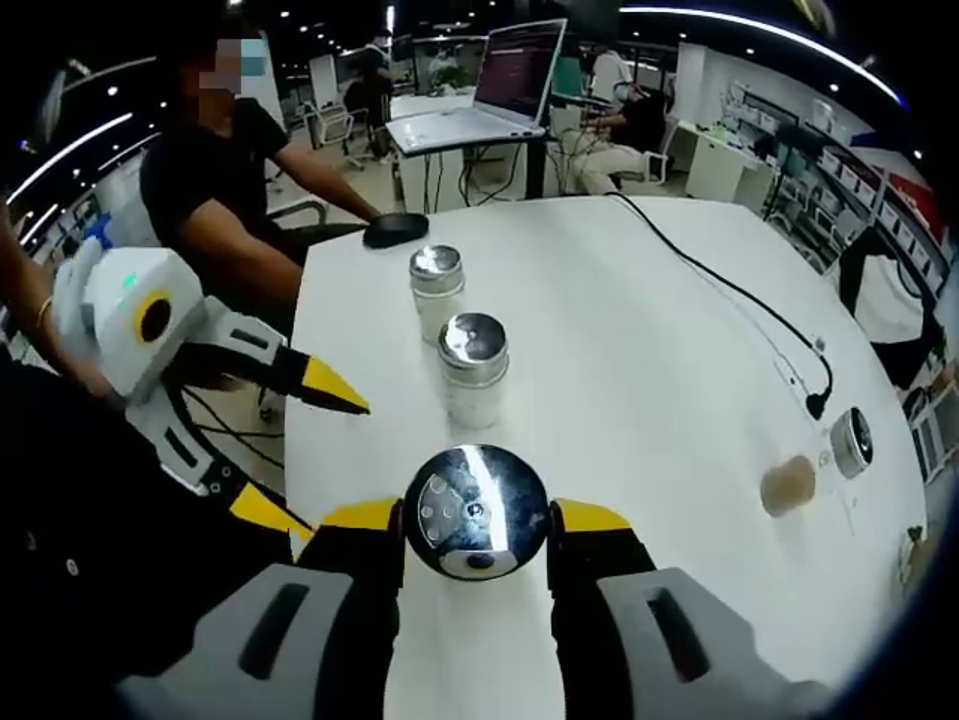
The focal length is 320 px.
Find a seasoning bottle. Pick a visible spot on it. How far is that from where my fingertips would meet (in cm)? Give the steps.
Where the fingertips would meet: pixel (501, 487), depth ≈ 12.8 cm
Seasoning bottle: pixel (438, 281), depth ≈ 24.4 cm
Ahead = object depth - fingertip depth = 24.4 - 12.8 = 11.6 cm
Right of the fingertips ≈ -4.1 cm
Down from the fingertips ≈ -11.7 cm
Straight-line distance = √(ahead² + right² + down²) = √(11.6² + (-4.1)² + (-11.7)²) = 17.0 cm
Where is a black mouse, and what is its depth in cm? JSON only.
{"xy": [394, 228], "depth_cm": 42.2}
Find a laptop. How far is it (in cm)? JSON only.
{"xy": [507, 108], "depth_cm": 50.4}
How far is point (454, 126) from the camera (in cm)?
49.9
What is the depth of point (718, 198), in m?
2.180
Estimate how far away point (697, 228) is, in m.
0.485
